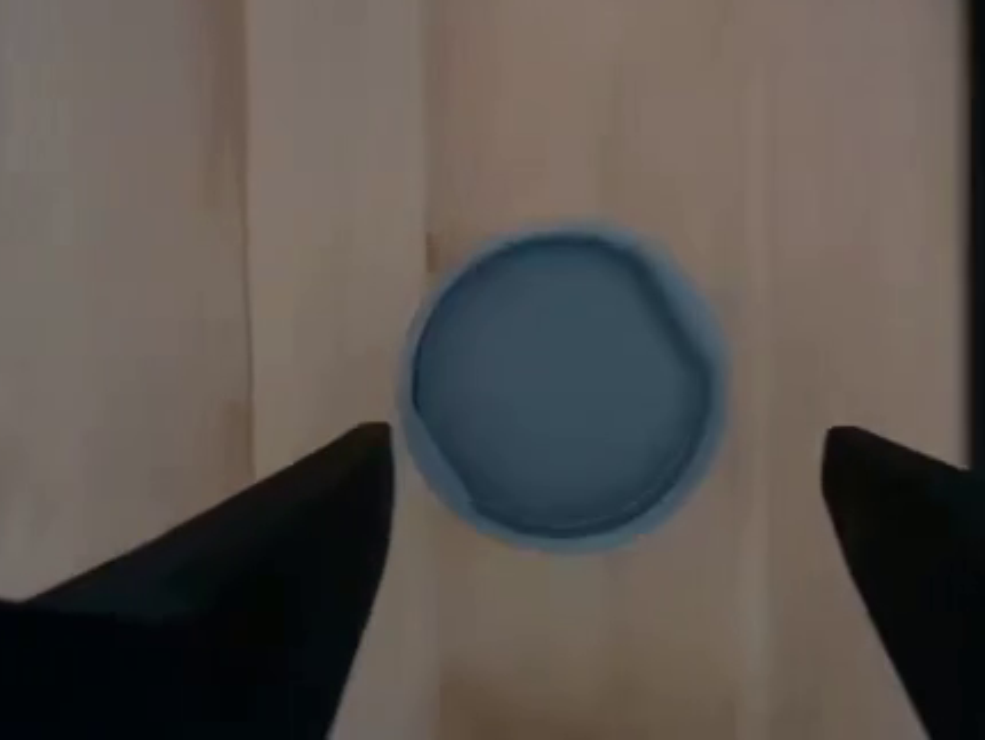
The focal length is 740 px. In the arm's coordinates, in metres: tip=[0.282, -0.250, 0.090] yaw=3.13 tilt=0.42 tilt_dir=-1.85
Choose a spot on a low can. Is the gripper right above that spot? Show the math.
Low can: pixel (562, 383)
Going straight down, the gripper lands at: (576, 437)
Gap right in the picture ~ -0.003 m
Gap up in the picture ~ 0.012 m
Picture right, in the arm's axes = (cos(yaw), sin(yaw)) = (cos(3.13), sin(3.13)) = (-1.000, 0.012)
Picture up, in the arm's axes = (-sin(yaw), cos(yaw)) = (-0.012, -1.000)
Move = gap right * picture right + gap up * picture up = -0.003 * (-1.000, 0.012) + 0.012 * (-0.012, -1.000) = (0.003, -0.012) m
Target = tip + move = (0.282, -0.250) + (0.003, -0.012) = (0.285, -0.262) m
Distance to move = sqrt(0.003**2 + (-0.012)**2) = 0.012 m
Lined up (within 0.02 m)? 0.012 < 0.02, so yes
